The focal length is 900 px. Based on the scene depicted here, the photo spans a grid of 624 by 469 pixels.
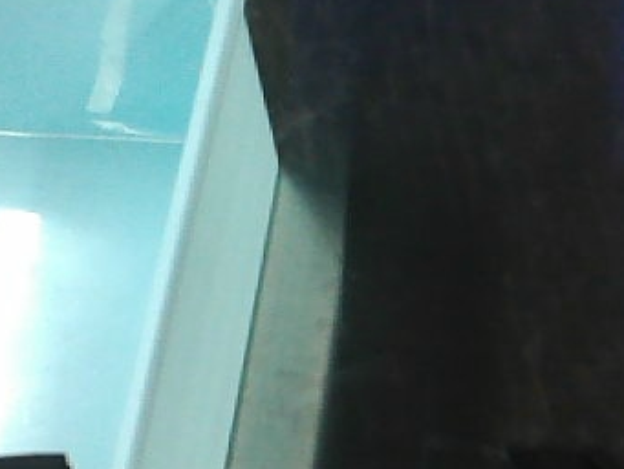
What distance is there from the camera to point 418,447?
0.903ft

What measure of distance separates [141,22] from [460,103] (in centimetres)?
11.6

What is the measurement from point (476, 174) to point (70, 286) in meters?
0.144

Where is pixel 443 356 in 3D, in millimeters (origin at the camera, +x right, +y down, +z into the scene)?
(41, 38, 285)

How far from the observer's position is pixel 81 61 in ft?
0.950

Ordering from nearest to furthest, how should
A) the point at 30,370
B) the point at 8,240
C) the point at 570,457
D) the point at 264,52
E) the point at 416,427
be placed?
the point at 570,457
the point at 416,427
the point at 30,370
the point at 8,240
the point at 264,52

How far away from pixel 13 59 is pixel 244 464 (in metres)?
0.150

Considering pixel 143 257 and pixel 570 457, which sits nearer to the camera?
pixel 570 457

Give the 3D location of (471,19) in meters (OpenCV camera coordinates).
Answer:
(0.057, -0.078, 0.335)

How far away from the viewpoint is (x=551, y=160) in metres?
0.307

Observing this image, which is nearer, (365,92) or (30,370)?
(30,370)

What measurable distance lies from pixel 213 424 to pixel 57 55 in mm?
127

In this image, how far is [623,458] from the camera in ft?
0.873

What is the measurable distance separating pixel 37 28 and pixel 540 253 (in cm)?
17.2

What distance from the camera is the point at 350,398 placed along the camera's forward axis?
0.284m

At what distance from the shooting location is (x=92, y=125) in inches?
12.78

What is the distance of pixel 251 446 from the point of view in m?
0.283

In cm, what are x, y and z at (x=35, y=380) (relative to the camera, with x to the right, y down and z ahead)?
(-9.3, 4.9, 29.9)

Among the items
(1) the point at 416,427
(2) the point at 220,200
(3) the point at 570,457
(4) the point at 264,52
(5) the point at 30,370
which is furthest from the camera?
(4) the point at 264,52

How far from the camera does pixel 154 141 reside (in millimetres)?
327

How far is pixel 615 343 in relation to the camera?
0.279m

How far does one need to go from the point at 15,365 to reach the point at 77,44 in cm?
10.9

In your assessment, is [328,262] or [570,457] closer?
[570,457]
